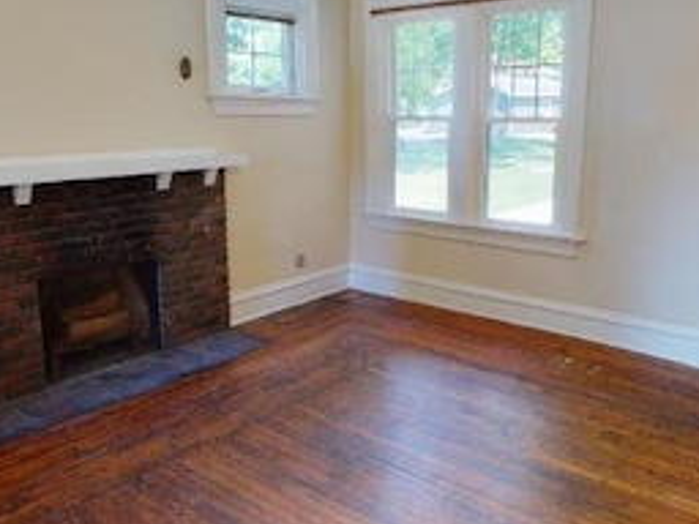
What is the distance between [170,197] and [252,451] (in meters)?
1.67

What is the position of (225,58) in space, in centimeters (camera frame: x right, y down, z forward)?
(-77, -129, 403)

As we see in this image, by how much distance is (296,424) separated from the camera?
10.2 feet

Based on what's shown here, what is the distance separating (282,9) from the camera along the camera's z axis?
4353 millimetres

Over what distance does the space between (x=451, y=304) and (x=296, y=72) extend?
6.64 ft

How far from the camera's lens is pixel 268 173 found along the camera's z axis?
14.8 ft

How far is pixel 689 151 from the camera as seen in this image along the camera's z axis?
3500mm

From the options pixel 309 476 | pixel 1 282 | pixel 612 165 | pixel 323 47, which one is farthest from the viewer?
pixel 323 47

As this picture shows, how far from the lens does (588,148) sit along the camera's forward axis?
3876 millimetres

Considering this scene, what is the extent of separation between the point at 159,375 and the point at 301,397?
0.84 m

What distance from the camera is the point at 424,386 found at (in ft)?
11.4

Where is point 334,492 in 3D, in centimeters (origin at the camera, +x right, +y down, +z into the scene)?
(-5, 89, 256)

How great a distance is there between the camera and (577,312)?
13.5 feet

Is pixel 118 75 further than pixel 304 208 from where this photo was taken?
No

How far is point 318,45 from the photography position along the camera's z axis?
459 cm

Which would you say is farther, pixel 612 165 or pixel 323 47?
pixel 323 47

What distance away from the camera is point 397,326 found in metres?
4.41

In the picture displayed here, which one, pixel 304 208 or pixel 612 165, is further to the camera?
pixel 304 208

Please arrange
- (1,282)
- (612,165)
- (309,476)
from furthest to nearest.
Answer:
(612,165), (1,282), (309,476)

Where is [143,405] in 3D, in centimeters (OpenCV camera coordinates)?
(-102, 71, 332)

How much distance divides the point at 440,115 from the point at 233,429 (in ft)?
8.54

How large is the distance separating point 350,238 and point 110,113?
2232 mm

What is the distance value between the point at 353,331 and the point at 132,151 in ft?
5.83
